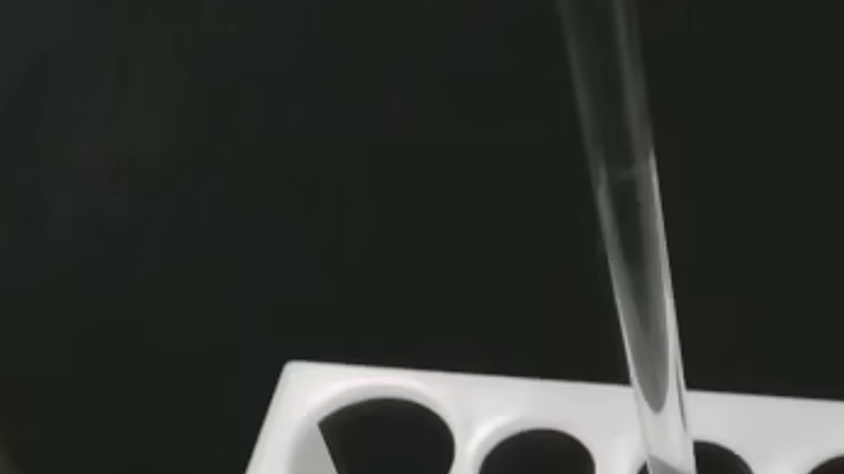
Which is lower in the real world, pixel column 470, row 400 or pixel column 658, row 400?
pixel column 470, row 400

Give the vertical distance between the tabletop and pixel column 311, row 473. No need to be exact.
3 inches

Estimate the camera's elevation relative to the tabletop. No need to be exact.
12 inches

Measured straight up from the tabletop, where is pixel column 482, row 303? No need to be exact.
0 inches

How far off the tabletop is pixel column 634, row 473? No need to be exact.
3 inches

